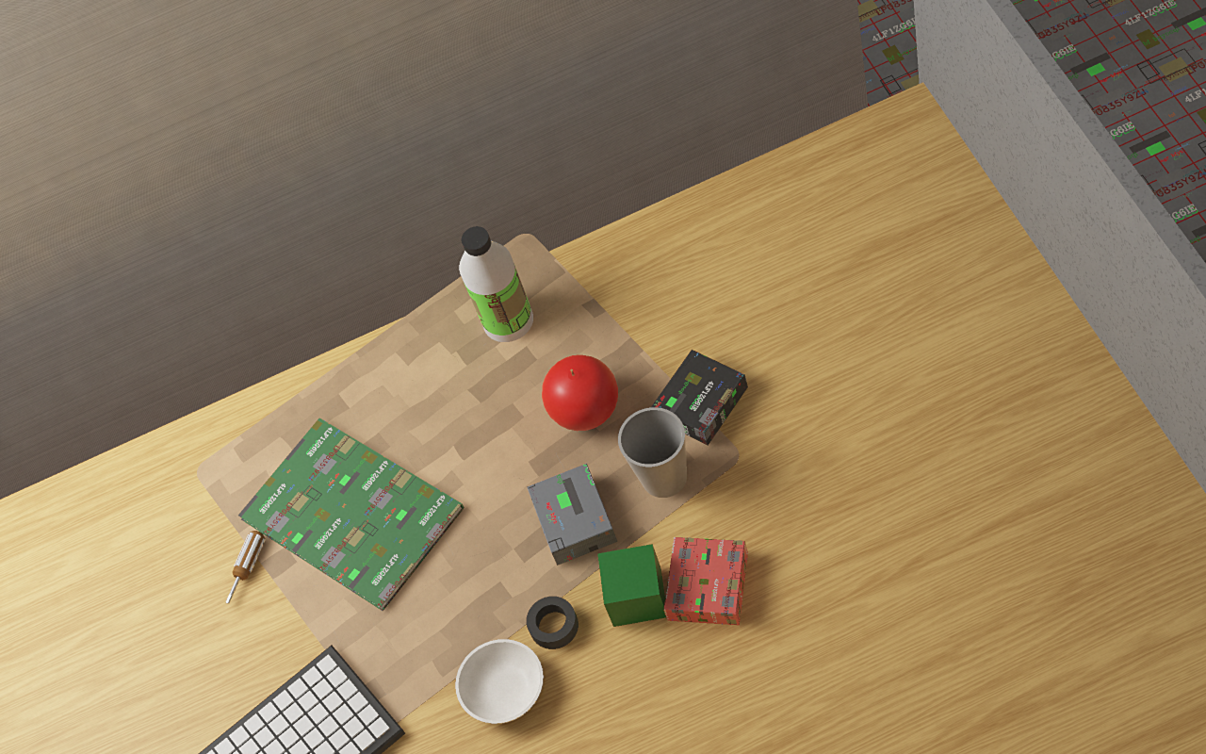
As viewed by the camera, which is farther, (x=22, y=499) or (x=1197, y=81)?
(x=1197, y=81)

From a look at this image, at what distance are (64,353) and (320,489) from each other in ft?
1.582

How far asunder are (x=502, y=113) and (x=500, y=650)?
0.725m

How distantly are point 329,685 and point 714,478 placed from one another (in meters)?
0.459

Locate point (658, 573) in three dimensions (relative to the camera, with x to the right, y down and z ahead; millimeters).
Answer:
(56, 201, 2062)

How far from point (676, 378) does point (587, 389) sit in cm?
10.5

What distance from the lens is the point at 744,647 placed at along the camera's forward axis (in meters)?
2.049

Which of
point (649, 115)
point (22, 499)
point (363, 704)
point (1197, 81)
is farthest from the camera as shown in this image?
point (1197, 81)

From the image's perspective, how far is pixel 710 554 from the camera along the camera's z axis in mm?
2076

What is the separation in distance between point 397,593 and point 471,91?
63.8 cm

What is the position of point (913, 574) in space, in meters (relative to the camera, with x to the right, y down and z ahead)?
(0.317, 0.201, 2.057)

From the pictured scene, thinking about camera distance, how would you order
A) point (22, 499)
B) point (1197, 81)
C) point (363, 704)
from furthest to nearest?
1. point (1197, 81)
2. point (22, 499)
3. point (363, 704)

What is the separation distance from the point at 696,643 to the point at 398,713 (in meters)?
0.316

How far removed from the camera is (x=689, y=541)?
82.21 inches

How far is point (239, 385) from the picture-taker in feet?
8.835

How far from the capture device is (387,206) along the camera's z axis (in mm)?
2527

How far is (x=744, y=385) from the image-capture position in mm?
2192

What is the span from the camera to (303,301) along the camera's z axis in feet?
8.553

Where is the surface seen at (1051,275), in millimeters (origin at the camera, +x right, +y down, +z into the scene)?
(491, -111, 2208)

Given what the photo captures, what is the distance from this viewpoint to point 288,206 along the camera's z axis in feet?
8.055

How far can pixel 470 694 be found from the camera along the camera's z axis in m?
2.064

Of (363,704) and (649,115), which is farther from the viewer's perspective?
(649,115)

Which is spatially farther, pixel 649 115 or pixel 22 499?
pixel 649 115
